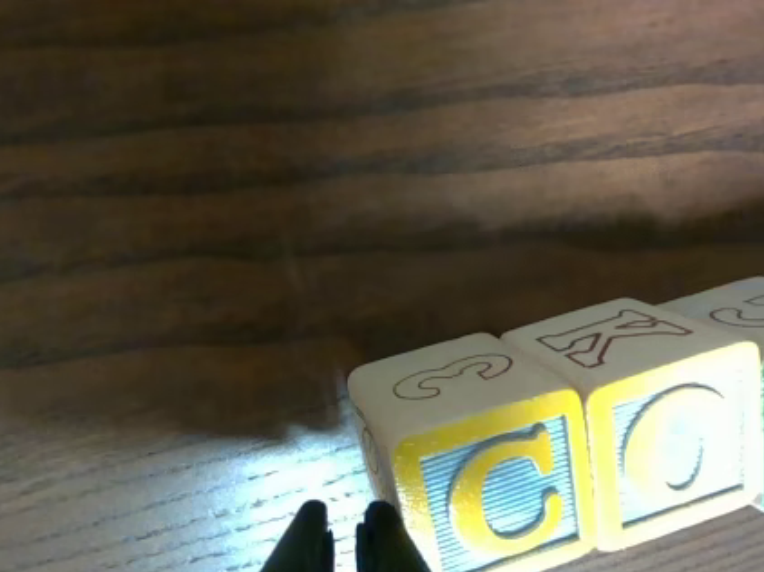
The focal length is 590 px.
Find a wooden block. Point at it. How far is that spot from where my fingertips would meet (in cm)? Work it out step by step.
Where the fingertips would meet: pixel (335, 534), depth: about 9.5 cm
Wooden block: pixel (659, 371), depth: about 8.7 cm
Forward = object depth - fingertip depth = 8.7 - 9.5 = -0.8 cm
Right of the fingertips: about 4.8 cm
Down from the fingertips: about -2.7 cm
Total distance = sqrt(forward^2 + right^2 + down^2) = sqrt((-0.8)^2 + 4.8^2 + (-2.7)^2) = 5.6 cm
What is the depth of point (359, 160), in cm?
10.0
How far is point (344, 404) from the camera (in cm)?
11.1
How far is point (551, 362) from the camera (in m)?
0.10
